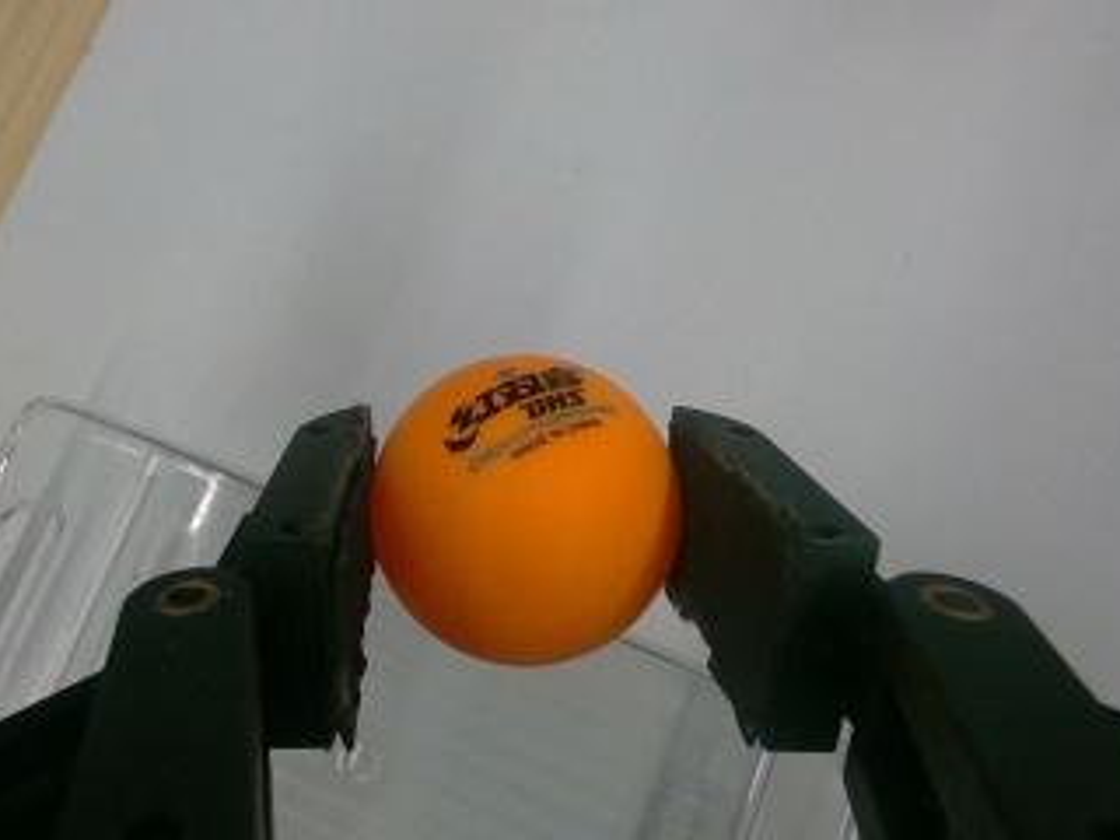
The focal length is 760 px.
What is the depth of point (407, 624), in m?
0.283
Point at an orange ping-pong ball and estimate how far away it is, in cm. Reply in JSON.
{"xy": [526, 512], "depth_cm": 7.6}
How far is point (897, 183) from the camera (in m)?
0.285
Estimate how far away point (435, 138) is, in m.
0.325
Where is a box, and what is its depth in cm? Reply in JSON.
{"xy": [43, 540], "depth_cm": 32.0}
